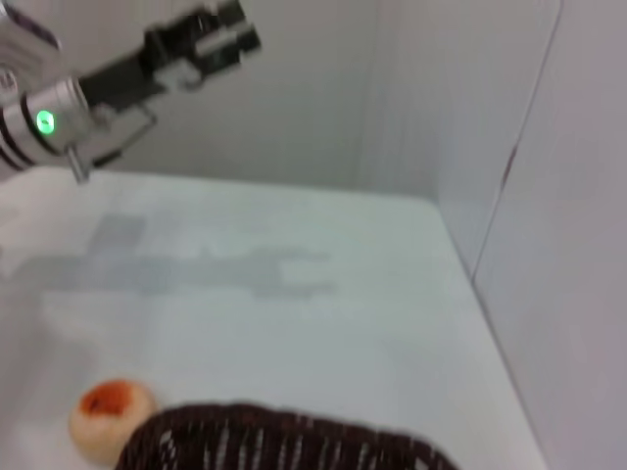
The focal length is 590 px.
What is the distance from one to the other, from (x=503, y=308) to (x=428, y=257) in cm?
17.9

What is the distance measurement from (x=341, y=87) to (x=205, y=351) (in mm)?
660

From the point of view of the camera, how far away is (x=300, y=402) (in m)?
0.555

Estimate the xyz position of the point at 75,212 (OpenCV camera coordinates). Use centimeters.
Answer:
(-31.3, -3.0, 76.6)

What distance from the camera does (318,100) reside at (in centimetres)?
110.4

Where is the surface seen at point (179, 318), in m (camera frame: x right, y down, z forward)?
(-0.148, 0.087, 0.628)

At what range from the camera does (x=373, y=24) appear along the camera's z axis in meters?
1.043

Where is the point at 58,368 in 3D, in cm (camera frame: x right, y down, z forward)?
(-24.1, 12.2, 55.2)

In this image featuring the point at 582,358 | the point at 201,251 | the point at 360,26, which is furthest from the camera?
the point at 360,26

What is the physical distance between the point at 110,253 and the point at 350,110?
587 millimetres

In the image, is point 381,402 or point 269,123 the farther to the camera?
point 269,123

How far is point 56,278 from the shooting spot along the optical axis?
0.654 meters

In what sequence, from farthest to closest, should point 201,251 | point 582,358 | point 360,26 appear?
point 360,26 > point 201,251 > point 582,358

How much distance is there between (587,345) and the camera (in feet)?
1.566

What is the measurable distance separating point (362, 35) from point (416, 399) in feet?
2.297

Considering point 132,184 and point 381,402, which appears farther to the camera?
point 132,184

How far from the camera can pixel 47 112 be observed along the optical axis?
0.509 m

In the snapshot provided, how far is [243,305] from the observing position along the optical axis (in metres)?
0.659

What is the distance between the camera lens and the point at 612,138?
47.1 centimetres

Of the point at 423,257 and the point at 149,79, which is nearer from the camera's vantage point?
the point at 149,79

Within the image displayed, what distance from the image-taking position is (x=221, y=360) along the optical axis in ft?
1.923

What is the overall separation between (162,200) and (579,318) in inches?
21.82

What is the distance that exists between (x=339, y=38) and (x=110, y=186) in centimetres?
48.0
